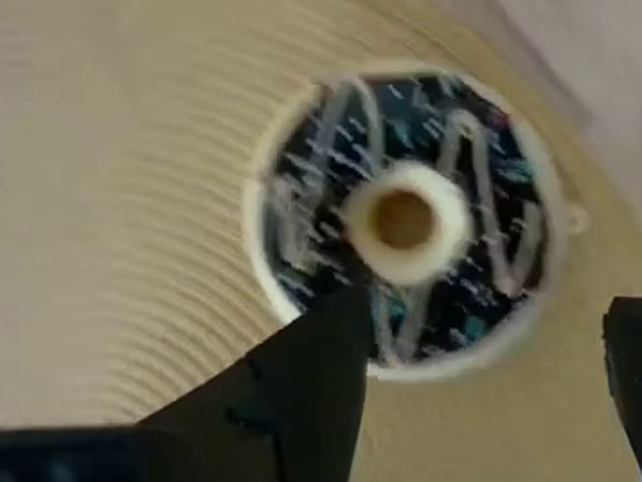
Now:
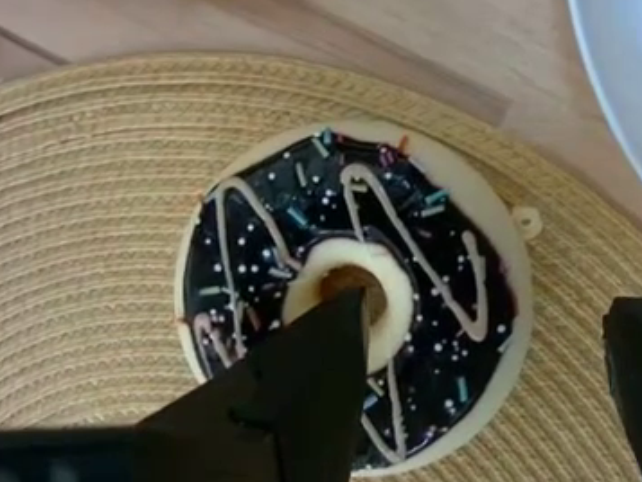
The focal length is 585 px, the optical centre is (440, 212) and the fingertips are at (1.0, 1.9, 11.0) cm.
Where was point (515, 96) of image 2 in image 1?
[601, 116]
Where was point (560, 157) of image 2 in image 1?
[615, 181]
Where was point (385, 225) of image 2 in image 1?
[468, 171]
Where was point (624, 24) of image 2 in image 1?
out of view
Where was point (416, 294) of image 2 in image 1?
[474, 238]
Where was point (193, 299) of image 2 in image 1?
[278, 159]
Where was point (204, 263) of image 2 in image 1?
[303, 137]
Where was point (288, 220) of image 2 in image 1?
[393, 133]
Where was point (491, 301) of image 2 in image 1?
[530, 268]
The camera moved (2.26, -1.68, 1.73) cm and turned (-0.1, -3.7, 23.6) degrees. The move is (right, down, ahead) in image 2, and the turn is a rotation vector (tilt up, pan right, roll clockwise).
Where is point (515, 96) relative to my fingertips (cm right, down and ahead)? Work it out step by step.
In image 1: (601, 116)
Lens distortion: small
Corrected for the turn = (601, 116) rotated by (0.1, 3.7, -23.6) degrees = (588, 48)
Shift in x = 588 - 515 = 73 px
Pixels from centre = 588 - 440 = 148 px
Depth = (focal length · move right - pixels from centre · move ahead) / shift = (585 · 2.26 - 148 · 1.73) / 73 = (1322.1 - 256.04) / 73 = 1066.06 / 73 = 14.6 cm
Right of the camera = (x - centre x) · depth / focal length = (515 - 440) · 14.6 / 585 = 1.9 cm
Down from the camera = (y - centre y) · depth / focal length = (96 - 212) · 14.6 / 585 = -2.9 cm
From the fingertips = (right, down, depth) - fingertips = (1.9, -2.9, 14.6) - (1.0, 1.9, 11.0) = (0.9, -4.8, 3.6) cm
Would the fingertips close on that exact spot? no
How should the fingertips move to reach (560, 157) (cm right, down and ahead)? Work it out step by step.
In image 1: (615, 181)
Lens distortion: small
Corrected for the turn = (615, 181) rotated by (0.1, 3.7, -23.6) degrees = (628, 103)
Shift in x = 628 - 560 = 68 px
Pixels from centre = 628 - 440 = 188 px
Depth = (focal length · move right - pixels from centre · move ahead) / shift = (585 · 2.26 - 188 · 1.73) / 68 = (1322.1 - 325.24) / 68 = 996.86 / 68 = 14.7 cm
Right of the camera = (x - centre x) · depth / focal length = (560 - 440) · 14.7 / 585 = 3.0 cm
Down from the camera = (y - centre y) · depth / focal length = (157 - 212) · 14.7 / 585 = -1.4 cm
From the fingertips = (right, down, depth) - fingertips = (3.0, -1.4, 14.7) - (1.0, 1.9, 11.0) = (2.0, -3.3, 3.7) cm
Would the fingertips close on that exact spot? no
